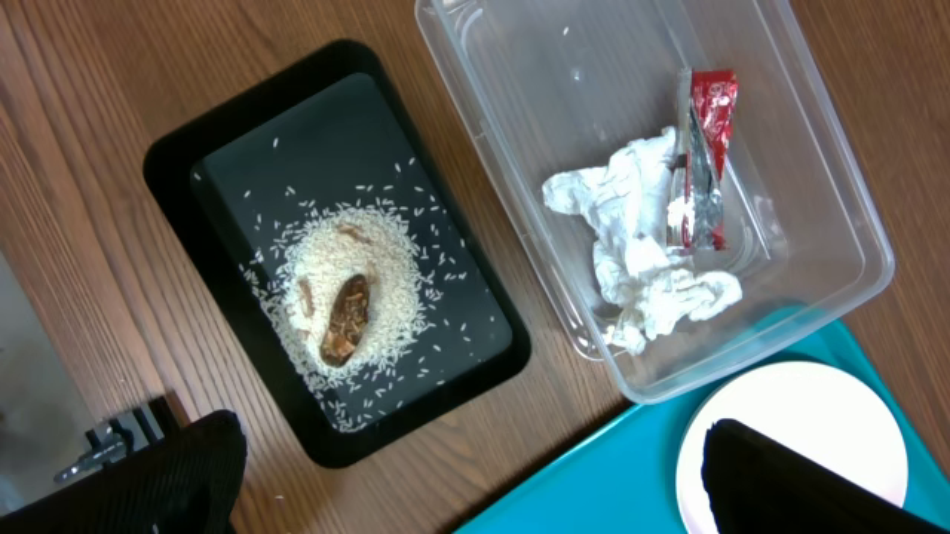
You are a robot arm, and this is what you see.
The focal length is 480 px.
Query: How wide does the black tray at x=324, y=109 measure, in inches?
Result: 7.5 inches
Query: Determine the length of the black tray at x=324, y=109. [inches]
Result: 11.1 inches
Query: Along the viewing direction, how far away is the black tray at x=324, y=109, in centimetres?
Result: 36.8 centimetres
